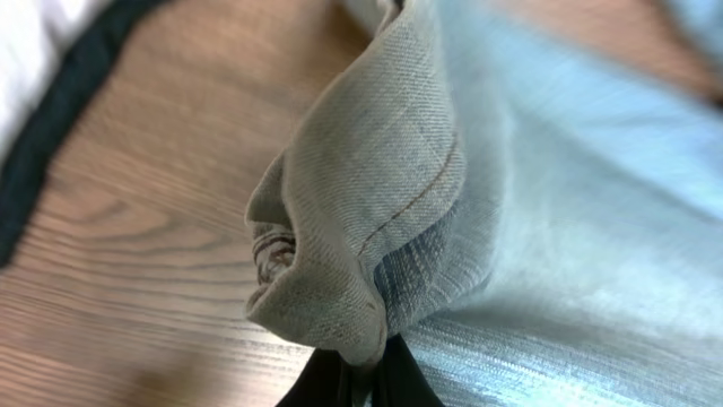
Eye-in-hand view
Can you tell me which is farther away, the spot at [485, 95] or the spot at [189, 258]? the spot at [189, 258]
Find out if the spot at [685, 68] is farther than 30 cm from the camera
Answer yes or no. no
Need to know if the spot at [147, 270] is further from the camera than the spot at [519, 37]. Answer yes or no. yes
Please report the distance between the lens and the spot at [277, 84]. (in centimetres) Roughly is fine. about 19 cm
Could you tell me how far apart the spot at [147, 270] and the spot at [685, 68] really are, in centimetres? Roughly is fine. about 32 cm
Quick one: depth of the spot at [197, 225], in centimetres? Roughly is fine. about 21 cm
